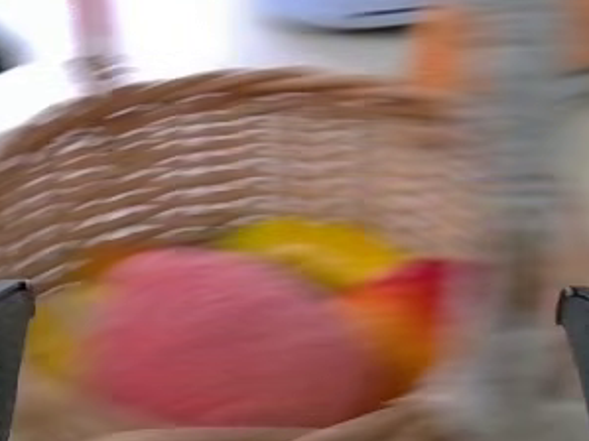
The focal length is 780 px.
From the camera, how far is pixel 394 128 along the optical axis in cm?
28.3

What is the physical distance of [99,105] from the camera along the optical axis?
0.267 metres

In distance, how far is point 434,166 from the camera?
11.11 inches

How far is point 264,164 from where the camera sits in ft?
0.993

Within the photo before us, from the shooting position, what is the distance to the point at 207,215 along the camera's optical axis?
0.309 m

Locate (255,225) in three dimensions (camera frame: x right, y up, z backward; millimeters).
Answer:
(-16, -2, -311)

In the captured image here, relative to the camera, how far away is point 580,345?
100mm

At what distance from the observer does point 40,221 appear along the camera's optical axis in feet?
0.840

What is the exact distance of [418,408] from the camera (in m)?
0.123

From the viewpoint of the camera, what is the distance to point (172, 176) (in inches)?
11.81
